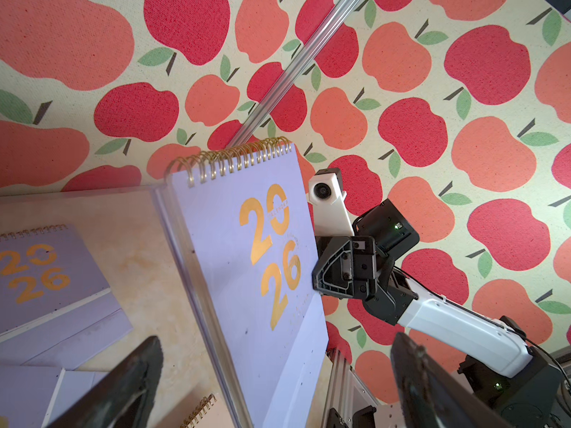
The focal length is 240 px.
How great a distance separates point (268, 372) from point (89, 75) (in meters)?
0.475

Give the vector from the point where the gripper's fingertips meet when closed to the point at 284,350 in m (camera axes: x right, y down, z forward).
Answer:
(0.004, 0.042, 0.077)

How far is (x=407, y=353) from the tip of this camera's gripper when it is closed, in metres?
0.048

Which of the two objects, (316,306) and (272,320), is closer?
(272,320)

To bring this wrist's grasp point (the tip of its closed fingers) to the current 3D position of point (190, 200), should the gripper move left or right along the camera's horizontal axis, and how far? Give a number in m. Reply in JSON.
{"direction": "left", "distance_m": 0.038}

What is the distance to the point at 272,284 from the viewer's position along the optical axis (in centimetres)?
16.3

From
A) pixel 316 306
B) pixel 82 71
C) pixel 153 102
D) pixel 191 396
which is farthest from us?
pixel 153 102

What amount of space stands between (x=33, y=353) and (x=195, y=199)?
0.379 m

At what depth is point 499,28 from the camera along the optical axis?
0.587m

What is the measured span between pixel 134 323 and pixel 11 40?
407 mm

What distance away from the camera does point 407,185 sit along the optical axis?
2.291 ft

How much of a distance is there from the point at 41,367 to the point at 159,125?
1.499 feet

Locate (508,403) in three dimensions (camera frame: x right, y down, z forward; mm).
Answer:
(320, 255, 368)

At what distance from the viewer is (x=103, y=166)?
1.667 feet

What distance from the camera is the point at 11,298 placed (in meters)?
0.298

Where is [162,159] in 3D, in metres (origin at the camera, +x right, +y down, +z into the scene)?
(-0.343, -0.142, 0.643)

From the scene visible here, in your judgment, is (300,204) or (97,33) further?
(97,33)

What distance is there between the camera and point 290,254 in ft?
0.631

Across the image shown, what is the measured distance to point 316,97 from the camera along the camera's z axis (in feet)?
2.441

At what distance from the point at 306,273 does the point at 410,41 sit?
2.341 feet

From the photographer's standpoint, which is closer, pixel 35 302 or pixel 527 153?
pixel 35 302

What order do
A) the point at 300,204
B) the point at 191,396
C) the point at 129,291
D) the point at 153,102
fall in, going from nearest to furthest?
the point at 300,204 → the point at 191,396 → the point at 129,291 → the point at 153,102

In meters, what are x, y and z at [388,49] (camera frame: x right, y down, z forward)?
(0.280, -0.425, 0.665)

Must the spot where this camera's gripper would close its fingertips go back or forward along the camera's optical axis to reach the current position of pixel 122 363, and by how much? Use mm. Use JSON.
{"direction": "back", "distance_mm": 21}

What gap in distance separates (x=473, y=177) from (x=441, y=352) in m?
0.483

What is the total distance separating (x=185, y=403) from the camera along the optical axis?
39.2 cm

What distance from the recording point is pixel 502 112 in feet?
1.992
